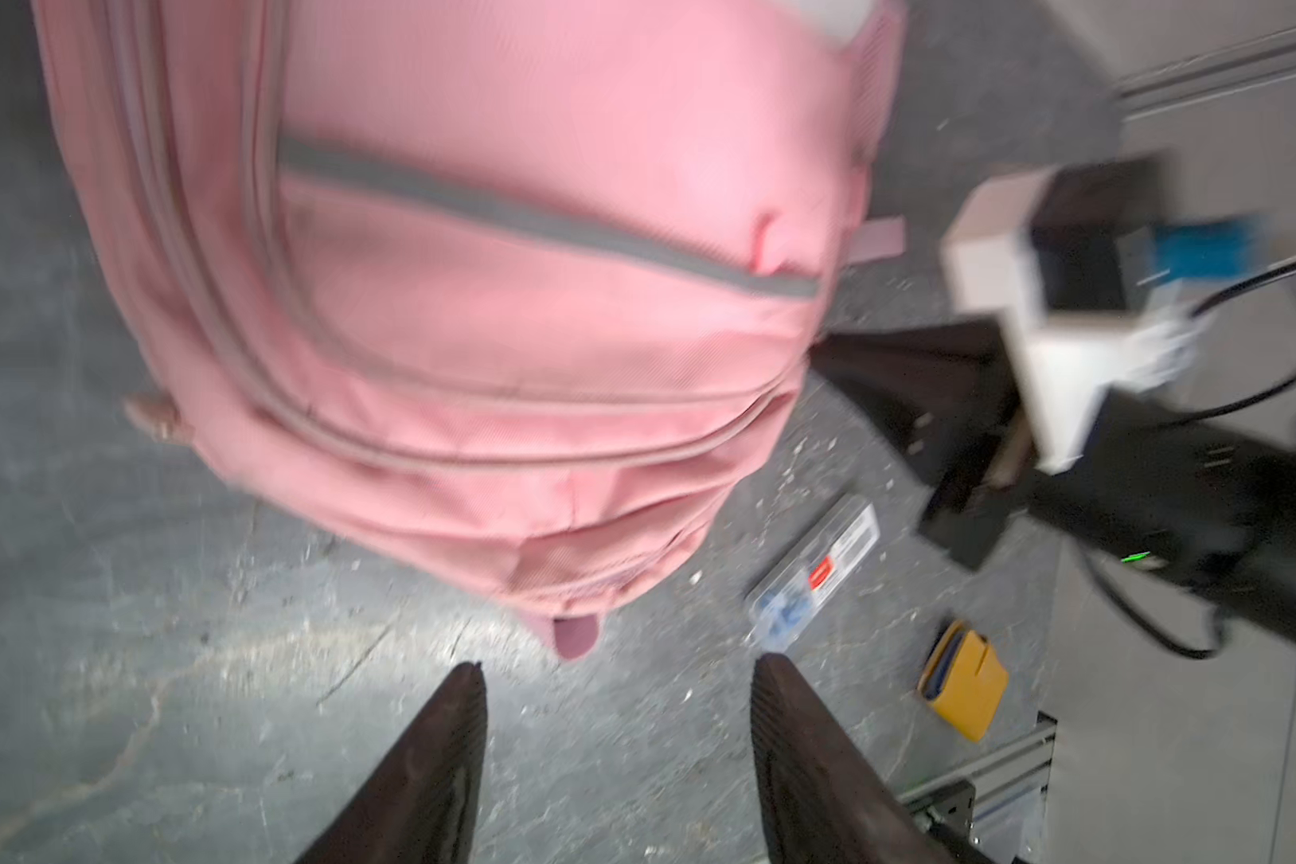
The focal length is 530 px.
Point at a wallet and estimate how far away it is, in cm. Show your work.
Location: (964, 681)
Edge pixels: (939, 714), (993, 647)
Apparent size = √((993 - 939)² + (714 - 647)²) = 86 px
Actual size ≈ 8.3 cm
Depth = focal length · actual size / apparent size = 530 · 8.3 / 86 = 51.2 cm
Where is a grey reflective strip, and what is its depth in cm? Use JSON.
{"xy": [332, 163], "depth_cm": 13.5}
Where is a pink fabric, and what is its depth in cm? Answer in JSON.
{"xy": [513, 405], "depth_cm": 17.1}
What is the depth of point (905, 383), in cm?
22.4
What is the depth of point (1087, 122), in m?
0.589
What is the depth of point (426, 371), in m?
0.155
